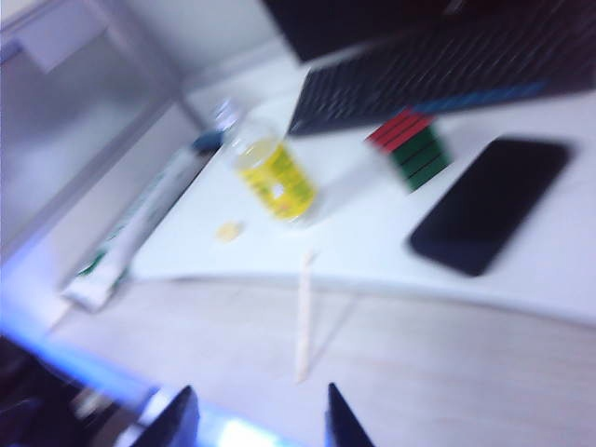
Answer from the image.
Input: Suppose a fan blew on the cube near 412,150 from the side that faces the centre of the picture. Which way would it get pushed, left or right?
Output: right
Input: Which way would a fan aimed from the cube near 412,150 at the plastic bottle near 272,178 push the air, right or left as seen by the camera?
Output: left
Input: Spin the picture half a turn in its own plane. Which side of the black phone is the plastic bottle near 272,178 on then, right or left?
Output: right
Input: Would moving the gripper left in the camera's view bring it closer to the black phone?
Output: no
